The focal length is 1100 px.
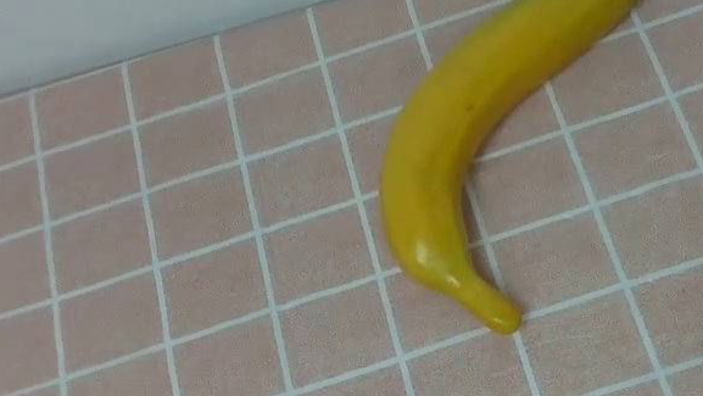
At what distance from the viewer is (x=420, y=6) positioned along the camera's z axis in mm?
519

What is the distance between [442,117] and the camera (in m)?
0.448

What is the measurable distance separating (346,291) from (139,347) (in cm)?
9.1

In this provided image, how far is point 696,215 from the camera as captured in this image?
43.3 centimetres

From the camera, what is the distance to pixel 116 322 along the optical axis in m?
0.478

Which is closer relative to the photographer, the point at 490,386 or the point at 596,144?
the point at 490,386

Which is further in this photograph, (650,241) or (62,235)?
(62,235)

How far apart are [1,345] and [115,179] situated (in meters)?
0.088

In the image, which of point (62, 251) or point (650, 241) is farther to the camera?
point (62, 251)

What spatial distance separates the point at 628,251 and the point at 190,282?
186mm

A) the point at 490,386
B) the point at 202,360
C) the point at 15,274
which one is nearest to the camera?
the point at 490,386

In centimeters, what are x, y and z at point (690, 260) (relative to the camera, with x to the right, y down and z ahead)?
(13.3, 2.4, 42.4)

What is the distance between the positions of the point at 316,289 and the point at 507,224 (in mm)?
84

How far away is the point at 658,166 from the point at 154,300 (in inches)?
8.71

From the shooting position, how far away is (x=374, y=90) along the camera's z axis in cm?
50.3

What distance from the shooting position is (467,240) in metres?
0.440

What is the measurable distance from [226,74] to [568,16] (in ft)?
0.542

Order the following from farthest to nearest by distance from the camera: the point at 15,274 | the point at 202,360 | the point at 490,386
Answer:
the point at 15,274 > the point at 202,360 > the point at 490,386

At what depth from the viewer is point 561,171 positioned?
458 millimetres

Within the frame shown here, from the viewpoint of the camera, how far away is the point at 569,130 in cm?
46.6

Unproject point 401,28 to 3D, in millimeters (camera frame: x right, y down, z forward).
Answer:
(23, -79, 515)

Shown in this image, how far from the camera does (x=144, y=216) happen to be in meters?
0.501

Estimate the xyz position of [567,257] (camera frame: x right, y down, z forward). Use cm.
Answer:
(8.7, 2.4, 43.9)
